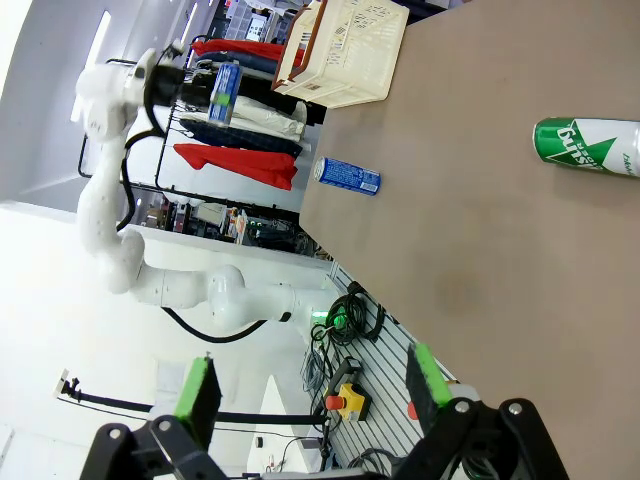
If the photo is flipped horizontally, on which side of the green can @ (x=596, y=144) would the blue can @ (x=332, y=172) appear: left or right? right
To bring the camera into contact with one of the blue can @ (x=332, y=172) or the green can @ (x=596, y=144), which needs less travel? the green can
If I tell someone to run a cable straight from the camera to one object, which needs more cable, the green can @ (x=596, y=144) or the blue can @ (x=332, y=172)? the blue can
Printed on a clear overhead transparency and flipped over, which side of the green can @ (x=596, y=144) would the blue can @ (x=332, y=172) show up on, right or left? right
